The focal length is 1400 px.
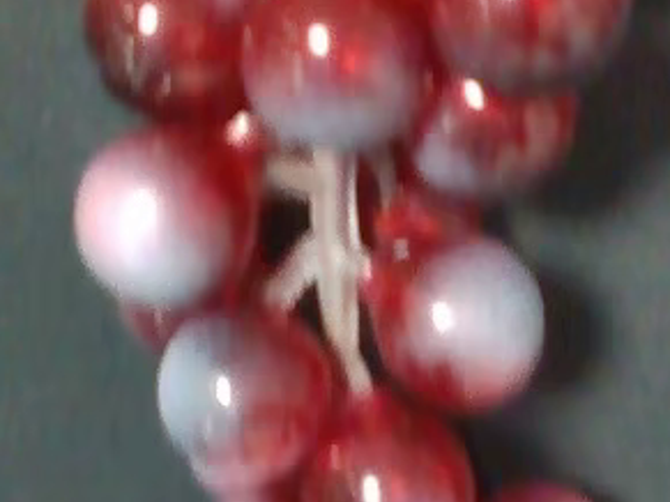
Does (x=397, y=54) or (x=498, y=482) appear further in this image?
(x=498, y=482)

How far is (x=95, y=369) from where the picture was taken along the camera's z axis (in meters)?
0.183

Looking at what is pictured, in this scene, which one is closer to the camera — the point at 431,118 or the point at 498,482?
the point at 431,118

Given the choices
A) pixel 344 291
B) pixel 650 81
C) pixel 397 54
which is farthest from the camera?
pixel 650 81

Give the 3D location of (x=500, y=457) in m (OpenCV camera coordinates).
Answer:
(0.022, 0.027, 0.186)

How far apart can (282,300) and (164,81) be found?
0.029m

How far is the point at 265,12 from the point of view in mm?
134

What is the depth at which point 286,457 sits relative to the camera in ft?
0.490

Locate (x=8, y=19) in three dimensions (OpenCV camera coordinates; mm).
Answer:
(-40, -29, 175)

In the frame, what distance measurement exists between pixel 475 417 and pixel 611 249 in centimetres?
2.8

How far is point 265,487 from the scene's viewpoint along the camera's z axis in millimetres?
153

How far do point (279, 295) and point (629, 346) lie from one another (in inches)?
2.07

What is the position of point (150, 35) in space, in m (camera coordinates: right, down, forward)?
(-0.019, -0.022, 0.145)

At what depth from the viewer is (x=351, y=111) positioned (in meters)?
0.132

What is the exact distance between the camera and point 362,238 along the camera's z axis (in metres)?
0.159

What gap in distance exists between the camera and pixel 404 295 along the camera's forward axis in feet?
0.492

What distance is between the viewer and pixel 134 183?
143mm

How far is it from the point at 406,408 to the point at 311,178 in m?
0.027

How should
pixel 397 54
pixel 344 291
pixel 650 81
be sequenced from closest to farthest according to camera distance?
pixel 397 54 < pixel 344 291 < pixel 650 81

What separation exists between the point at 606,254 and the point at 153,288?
6.6 centimetres

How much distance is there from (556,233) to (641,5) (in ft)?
0.099

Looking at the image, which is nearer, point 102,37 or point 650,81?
point 102,37

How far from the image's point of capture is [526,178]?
14.3 cm
